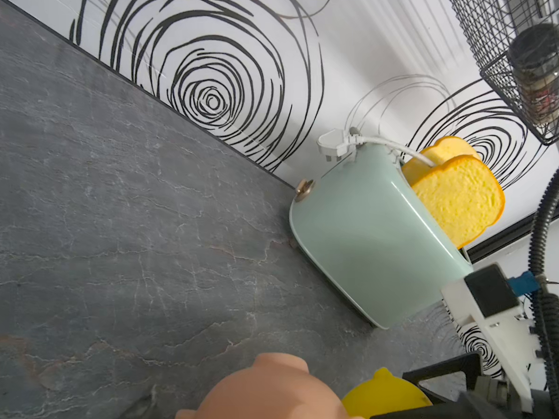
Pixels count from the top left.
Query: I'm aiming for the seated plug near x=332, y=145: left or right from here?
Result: Looks like right.
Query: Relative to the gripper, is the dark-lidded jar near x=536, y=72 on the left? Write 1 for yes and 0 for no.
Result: 0
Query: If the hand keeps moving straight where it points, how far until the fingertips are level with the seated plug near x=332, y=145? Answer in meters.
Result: 0.313 meters ahead.
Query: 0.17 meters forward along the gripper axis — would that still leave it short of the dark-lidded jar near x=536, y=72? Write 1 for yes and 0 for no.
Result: 1
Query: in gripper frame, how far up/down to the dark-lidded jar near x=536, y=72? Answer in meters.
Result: You'd move 0.075 meters up.
